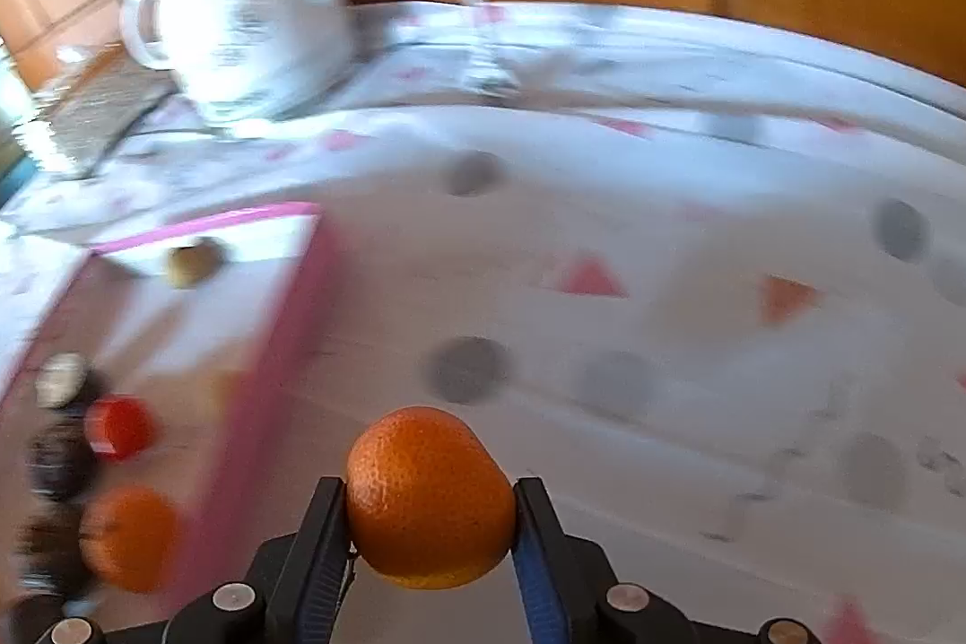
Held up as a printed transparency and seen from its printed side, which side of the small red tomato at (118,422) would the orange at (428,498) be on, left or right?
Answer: right
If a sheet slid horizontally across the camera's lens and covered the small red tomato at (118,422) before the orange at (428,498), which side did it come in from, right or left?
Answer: left
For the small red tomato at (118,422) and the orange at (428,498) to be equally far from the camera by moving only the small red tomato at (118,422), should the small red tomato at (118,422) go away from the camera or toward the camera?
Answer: toward the camera
